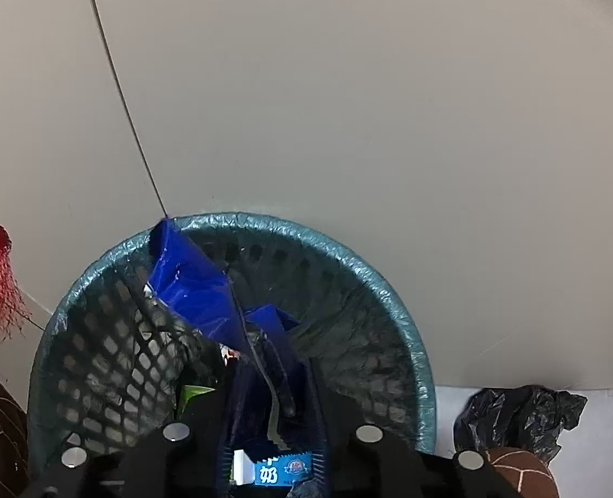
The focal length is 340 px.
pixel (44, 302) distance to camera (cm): 53.1
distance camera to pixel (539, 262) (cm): 23.2
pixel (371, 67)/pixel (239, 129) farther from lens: pixel (239, 129)
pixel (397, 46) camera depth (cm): 12.8
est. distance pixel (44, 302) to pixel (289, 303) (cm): 57.5
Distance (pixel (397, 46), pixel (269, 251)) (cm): 16.9
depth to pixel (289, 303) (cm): 29.0
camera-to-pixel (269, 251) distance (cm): 25.0
